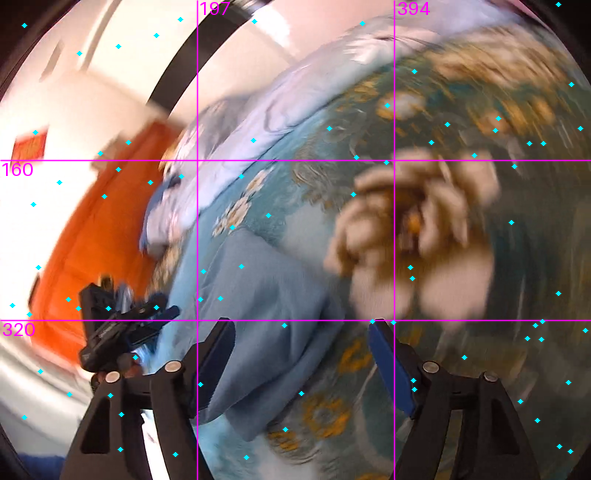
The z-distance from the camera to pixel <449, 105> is 0.16 m.
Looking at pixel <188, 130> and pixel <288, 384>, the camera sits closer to pixel <288, 384>.
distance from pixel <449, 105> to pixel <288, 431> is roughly 0.36 m
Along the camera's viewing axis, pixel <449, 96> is 0.17 m out.
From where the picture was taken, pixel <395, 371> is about 0.08 m away.
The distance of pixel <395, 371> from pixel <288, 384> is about 0.10 m.
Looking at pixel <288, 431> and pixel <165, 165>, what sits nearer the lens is pixel <288, 431>.
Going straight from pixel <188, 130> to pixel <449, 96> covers 1.35 m.
